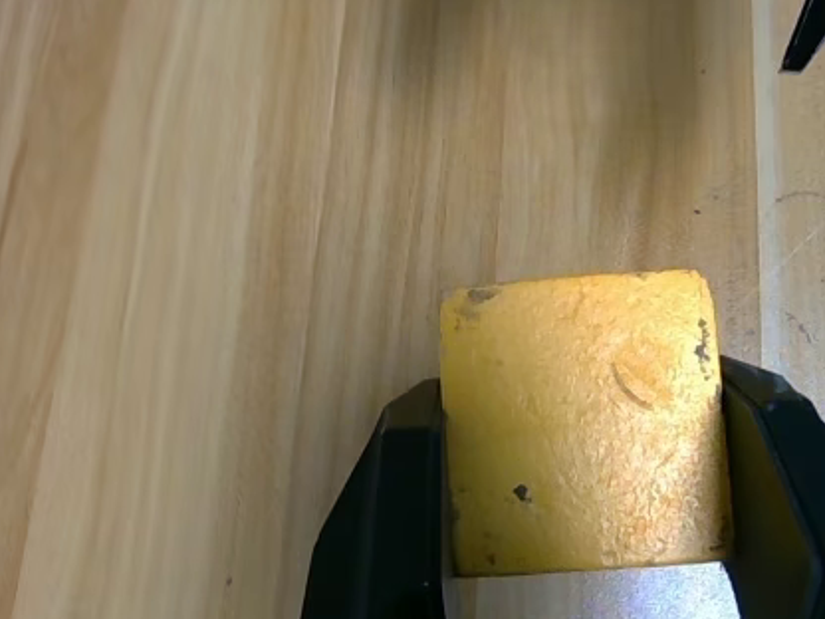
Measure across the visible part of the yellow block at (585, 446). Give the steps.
True size ≈ 4.2 cm
Edges: (574, 279), (593, 568)
Size in pixels = sqrt((593 - 574)^2 + (568 - 279)^2) = 290 px
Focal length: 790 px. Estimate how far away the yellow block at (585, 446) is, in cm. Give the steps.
Distance from the camera = focal length * true size / size in pixels = 790 * 4.2 / 290 = 11.4 cm
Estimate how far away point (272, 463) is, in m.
0.233
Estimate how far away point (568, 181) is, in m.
0.246
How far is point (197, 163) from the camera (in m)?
0.255
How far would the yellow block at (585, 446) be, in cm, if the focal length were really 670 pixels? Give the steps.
Distance from the camera = focal length * true size / size in pixels = 670 * 4.2 / 290 = 9.7 cm
